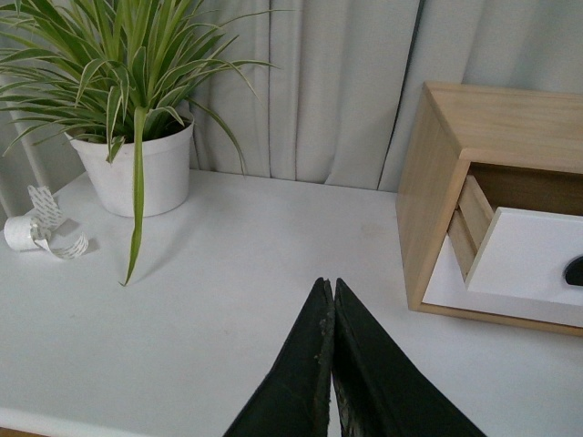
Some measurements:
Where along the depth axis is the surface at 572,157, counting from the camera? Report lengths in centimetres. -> about 31.7 centimetres
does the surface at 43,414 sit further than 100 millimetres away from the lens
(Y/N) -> Y
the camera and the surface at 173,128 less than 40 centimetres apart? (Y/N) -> N
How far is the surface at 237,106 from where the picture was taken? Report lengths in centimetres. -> about 62.8 centimetres
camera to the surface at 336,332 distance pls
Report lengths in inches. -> about 3.2 inches
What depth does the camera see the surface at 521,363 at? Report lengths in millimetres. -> about 382 millimetres
